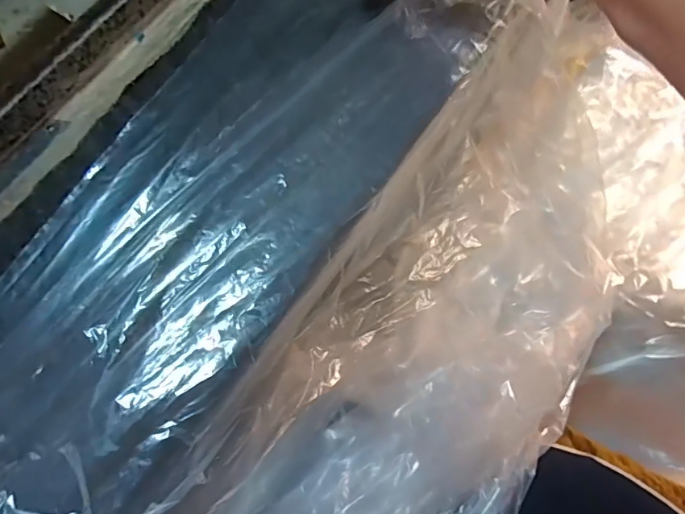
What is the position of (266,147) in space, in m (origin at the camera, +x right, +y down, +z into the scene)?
(-0.054, -0.077, 0.328)

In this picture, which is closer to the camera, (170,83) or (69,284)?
(69,284)

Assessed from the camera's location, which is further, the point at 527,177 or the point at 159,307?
the point at 527,177

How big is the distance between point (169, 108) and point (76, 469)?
9.61 inches

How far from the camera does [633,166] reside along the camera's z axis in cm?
72.5

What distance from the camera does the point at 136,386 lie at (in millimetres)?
265

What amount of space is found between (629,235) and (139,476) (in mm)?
679

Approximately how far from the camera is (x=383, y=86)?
1.133 feet

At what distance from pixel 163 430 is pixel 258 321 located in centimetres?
8.5

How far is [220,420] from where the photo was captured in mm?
287

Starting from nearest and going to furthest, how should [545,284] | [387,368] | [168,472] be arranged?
1. [168,472]
2. [387,368]
3. [545,284]

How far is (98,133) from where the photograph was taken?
1.079 ft

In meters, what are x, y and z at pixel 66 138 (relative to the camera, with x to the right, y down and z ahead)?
(-0.199, -0.085, 0.331)

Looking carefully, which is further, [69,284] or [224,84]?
[224,84]

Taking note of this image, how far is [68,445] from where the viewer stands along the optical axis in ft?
0.83

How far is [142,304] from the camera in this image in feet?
0.91

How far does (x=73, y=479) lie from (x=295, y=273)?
173 mm

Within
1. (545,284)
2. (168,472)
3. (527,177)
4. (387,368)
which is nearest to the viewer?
(168,472)

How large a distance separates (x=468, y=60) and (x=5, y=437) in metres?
0.40

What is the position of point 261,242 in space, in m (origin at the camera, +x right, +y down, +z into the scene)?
(-0.054, -0.009, 0.302)

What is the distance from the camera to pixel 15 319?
0.28m

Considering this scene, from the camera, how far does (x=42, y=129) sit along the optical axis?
0.34 m

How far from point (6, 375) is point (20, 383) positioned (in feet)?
0.04
